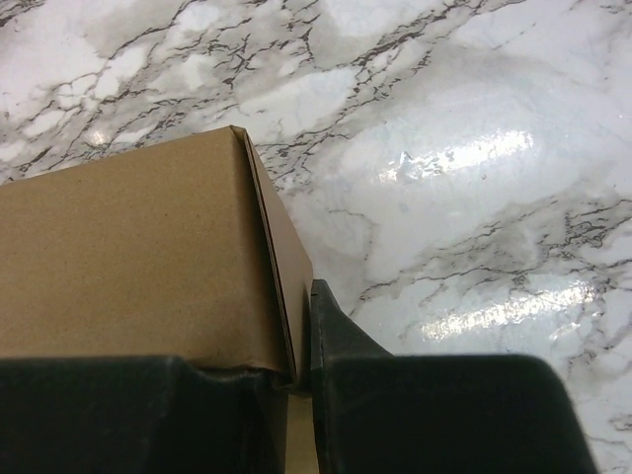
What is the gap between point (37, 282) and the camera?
0.085 meters

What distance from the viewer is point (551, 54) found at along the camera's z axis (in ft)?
0.560

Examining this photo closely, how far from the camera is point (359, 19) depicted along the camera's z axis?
0.179 metres

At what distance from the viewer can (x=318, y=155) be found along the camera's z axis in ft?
0.600

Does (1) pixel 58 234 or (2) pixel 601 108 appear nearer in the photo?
(1) pixel 58 234

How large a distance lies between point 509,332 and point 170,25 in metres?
0.218

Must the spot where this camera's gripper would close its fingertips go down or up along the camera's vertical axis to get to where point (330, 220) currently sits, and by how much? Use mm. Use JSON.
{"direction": "up", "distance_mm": 28}

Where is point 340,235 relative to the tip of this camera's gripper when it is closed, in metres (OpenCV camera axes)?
(0.016, -0.021, 0.034)

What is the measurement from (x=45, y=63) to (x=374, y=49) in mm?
166

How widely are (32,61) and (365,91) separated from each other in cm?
17.1

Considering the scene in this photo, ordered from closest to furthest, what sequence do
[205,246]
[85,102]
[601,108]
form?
[205,246] < [601,108] < [85,102]

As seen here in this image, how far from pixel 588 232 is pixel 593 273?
1.8 centimetres

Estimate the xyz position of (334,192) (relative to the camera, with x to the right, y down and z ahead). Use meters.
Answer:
(0.007, -0.022, 0.183)

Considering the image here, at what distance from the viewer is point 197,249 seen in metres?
0.083

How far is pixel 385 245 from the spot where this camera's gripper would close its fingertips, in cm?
5.2

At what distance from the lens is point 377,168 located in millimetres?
180

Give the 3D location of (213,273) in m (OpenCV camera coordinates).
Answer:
(-0.022, 0.007, 0.081)

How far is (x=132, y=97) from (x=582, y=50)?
0.210 m

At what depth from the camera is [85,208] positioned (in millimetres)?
90

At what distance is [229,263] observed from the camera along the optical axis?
0.268 ft

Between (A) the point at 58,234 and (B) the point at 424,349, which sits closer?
(A) the point at 58,234

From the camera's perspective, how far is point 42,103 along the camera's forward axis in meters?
0.196

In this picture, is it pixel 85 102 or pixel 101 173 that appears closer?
pixel 101 173

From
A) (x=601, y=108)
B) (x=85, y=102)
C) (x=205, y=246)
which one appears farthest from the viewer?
(x=85, y=102)

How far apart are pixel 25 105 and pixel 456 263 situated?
0.230m

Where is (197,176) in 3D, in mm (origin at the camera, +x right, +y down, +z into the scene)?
(-28, -14, 89)

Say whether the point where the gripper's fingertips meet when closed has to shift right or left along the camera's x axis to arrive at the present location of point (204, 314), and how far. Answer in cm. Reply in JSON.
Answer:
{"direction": "left", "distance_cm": 1.7}
